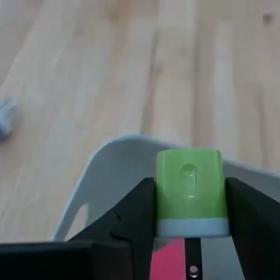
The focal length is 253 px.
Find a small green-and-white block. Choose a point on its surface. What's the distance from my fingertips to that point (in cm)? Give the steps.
Where the fingertips would meet: pixel (188, 187), depth ≈ 11.0 cm
Small green-and-white block: pixel (189, 193), depth ≈ 9.0 cm
Forward = object depth - fingertip depth = 9.0 - 11.0 = -2.0 cm
Right of the fingertips ≈ -0.1 cm
Down from the fingertips ≈ -0.1 cm
Total distance = √(forward² + right² + down²) = √((-2.0)² + (-0.1)² + (-0.1)²) = 2.0 cm
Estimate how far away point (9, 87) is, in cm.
24.2
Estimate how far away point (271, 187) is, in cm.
13.8
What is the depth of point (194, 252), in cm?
8.7
